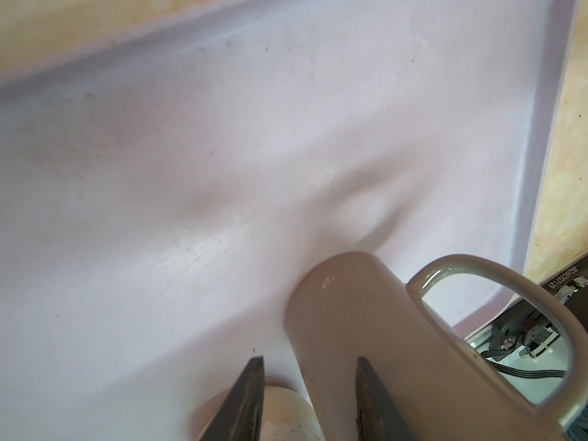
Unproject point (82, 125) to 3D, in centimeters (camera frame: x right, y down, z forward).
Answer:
(-7.2, -3.0, 9.5)

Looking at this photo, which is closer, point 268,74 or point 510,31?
point 268,74

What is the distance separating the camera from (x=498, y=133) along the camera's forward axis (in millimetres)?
162

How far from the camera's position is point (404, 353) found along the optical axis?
103 millimetres

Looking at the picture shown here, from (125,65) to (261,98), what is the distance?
0.046 meters

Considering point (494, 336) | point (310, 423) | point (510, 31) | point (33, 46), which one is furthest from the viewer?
point (494, 336)

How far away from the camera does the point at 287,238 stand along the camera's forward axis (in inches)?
5.63

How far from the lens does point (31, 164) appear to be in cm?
9.5

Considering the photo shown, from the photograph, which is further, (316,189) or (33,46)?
(316,189)

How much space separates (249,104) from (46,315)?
0.385 ft

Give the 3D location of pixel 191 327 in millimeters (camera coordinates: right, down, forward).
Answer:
(-54, 53, 147)

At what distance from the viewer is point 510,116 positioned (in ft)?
0.524

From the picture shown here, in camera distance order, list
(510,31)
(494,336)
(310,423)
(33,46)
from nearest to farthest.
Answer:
(33,46), (510,31), (310,423), (494,336)

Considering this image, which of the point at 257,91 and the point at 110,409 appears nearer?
the point at 257,91

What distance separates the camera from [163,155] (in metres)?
0.107

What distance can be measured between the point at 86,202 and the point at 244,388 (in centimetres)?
8.6

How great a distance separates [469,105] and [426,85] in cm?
3.6

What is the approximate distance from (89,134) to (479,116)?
19.0cm

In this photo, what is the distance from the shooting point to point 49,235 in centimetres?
10.6

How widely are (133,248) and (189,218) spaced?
25mm

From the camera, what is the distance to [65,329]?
0.123 m

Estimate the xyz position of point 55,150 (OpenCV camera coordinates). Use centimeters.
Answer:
(-8.1, -2.2, 9.6)

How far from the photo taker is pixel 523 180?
18.8 cm
